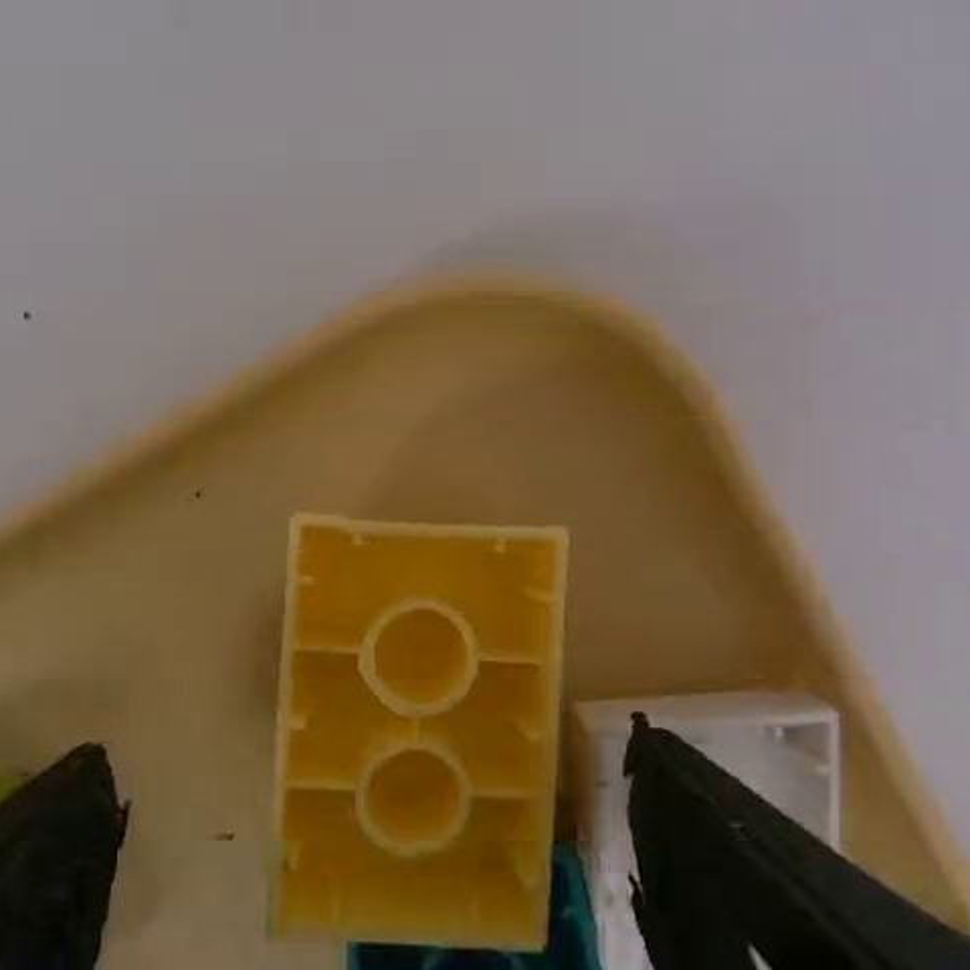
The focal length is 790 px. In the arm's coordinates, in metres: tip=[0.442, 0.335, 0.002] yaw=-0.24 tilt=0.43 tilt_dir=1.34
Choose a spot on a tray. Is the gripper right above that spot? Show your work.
Tray: pixel (716, 455)
Where the gripper would land: (373, 779)
Gap right in the picture ≈ 0.049 m
Gap up in the picture ≈ 0.039 m
Picture right, in the arm's axes = (cos(yaw), sin(yaw)) = (cos(-0.24), sin(-0.24)) = (0.971, -0.238)
Picture up, in the arm's axes = (-sin(yaw), cos(yaw)) = (0.238, 0.971)
Move = gap right × picture right + gap up × picture up = 0.049 × (0.971, -0.238) + 0.039 × (0.238, 0.971) = (0.057, 0.026) m
New position = tip + move = (0.442, 0.335) + (0.057, 0.026) = (0.499, 0.361) m
Distance to move = √(0.057² + 0.026²) = 0.063 m
Lined up (within 0.02 m)? 0.063 ≥ 0.02, so no
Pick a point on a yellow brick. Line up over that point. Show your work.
Yellow brick: pixel (419, 680)
Where the gripper would land: (373, 779)
Gap right in the picture ≈ 0.006 m
Gap up in the picture ≈ 0.013 m
Picture right, in the arm's axes = (cos(yaw), sin(yaw)) = (cos(-0.24), sin(-0.24)) = (0.971, -0.238)
Picture up, in the arm's axes = (-sin(yaw), cos(yaw)) = (0.238, 0.971)
Move = gap right × picture right + gap up × picture up = 0.006 × (0.971, -0.238) + 0.013 × (0.238, 0.971) = (0.009, 0.011) m
New position = tip + move = (0.442, 0.335) + (0.009, 0.011) = (0.451, 0.346) m
Distance to move = √(0.009² + 0.011²) = 0.014 m
Lined up already (within 0.02 m)? 0.014 < 0.02, so yes
